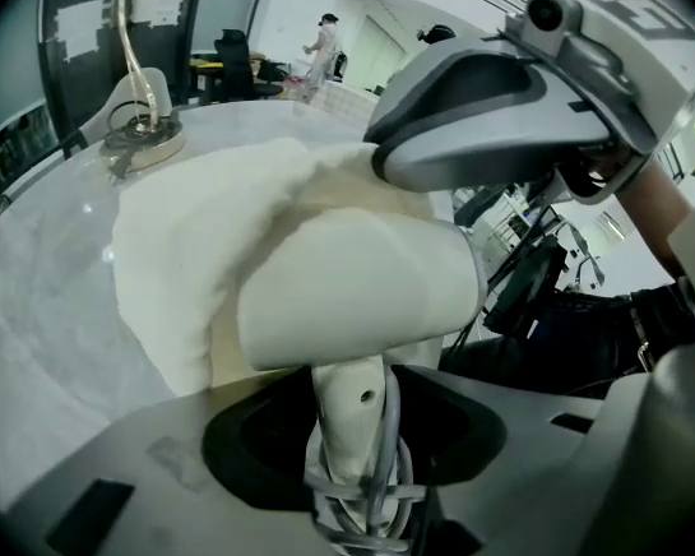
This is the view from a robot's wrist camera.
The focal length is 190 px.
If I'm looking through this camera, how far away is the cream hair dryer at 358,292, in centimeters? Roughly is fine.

6 centimetres.

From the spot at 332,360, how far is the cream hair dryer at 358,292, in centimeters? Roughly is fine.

3 centimetres.

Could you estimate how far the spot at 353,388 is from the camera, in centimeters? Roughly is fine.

7 centimetres.

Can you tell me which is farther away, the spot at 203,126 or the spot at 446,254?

The spot at 203,126.

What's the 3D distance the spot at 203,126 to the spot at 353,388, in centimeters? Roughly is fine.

49 centimetres.

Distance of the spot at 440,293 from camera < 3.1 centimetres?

No.

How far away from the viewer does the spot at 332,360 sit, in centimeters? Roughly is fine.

7 centimetres.

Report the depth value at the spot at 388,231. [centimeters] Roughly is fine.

7 centimetres.

